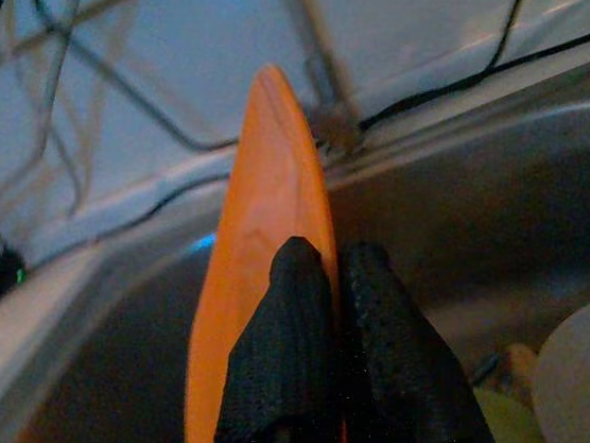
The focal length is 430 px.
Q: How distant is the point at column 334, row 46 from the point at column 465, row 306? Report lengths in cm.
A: about 26.6 centimetres
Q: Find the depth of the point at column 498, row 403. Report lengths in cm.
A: about 30.3 centimetres
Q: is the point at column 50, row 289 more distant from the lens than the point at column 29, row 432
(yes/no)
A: yes
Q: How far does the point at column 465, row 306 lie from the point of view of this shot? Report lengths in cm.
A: about 38.7 centimetres
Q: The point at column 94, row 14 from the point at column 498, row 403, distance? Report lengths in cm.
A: about 44.4 centimetres
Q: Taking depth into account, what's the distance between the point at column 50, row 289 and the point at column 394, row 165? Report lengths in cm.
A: about 34.3 centimetres
